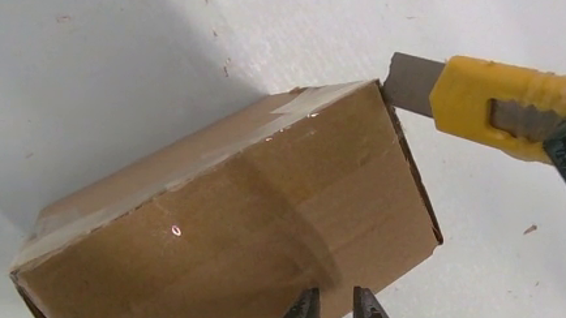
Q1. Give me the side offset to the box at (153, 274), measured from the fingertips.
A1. Approximately 0.047 metres to the left.

